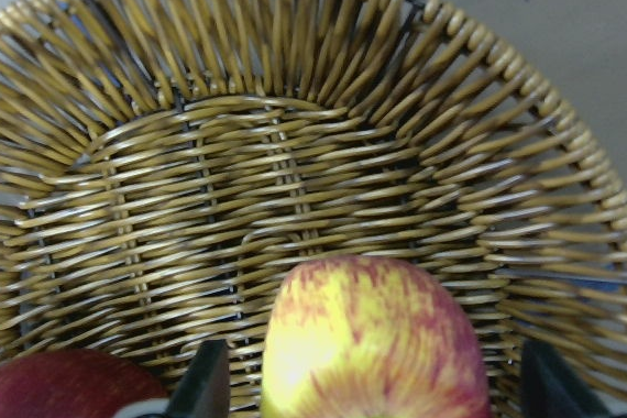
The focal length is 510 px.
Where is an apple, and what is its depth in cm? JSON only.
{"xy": [373, 367], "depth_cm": 11.7}
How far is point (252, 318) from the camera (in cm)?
18.3
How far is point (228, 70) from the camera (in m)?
0.169
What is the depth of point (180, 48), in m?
0.160
